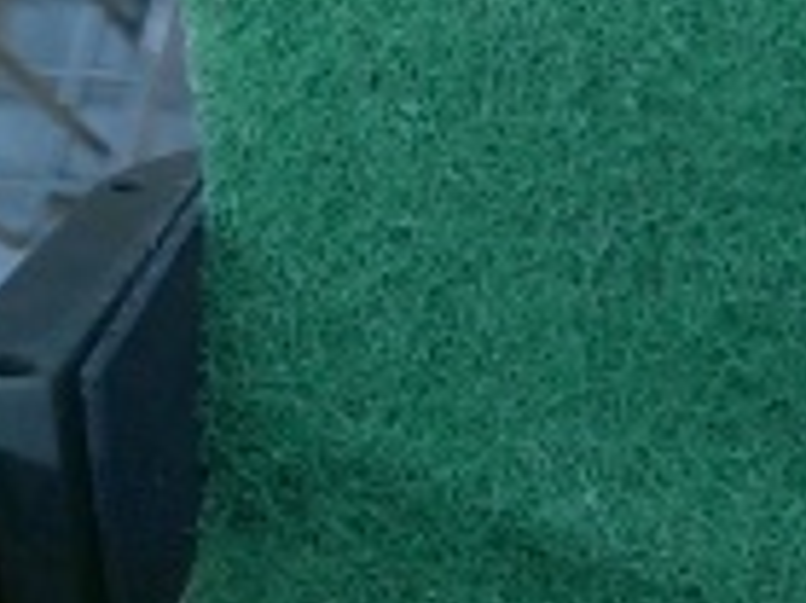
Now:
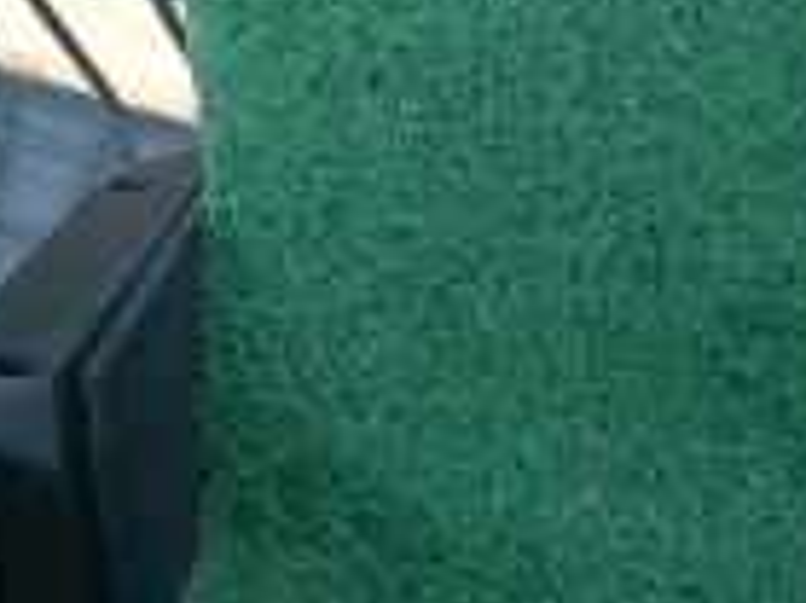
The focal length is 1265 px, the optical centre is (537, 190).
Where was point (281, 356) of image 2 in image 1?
moved
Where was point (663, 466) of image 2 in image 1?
moved
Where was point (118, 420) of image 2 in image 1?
on the gripper
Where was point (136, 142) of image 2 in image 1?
out of view
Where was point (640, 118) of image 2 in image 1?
moved
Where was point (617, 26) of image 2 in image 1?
moved
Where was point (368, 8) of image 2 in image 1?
moved
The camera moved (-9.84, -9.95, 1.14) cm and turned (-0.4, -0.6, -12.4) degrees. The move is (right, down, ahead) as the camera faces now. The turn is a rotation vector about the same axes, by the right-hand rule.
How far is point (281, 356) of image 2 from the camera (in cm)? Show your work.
Match in image 1: it moved, so can't triangulate
Depth ≈ 8.0 cm
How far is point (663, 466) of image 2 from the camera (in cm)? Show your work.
Match in image 1: it moved, so can't triangulate
Depth ≈ 7.8 cm
